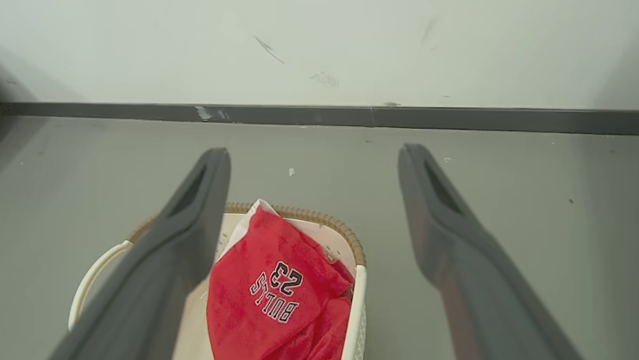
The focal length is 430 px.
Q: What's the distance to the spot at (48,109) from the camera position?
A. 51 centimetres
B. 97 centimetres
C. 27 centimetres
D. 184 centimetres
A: B. 97 centimetres
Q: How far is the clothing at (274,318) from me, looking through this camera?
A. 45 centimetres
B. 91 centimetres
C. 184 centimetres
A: A. 45 centimetres
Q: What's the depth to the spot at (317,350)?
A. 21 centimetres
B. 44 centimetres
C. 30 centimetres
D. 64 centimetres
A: B. 44 centimetres
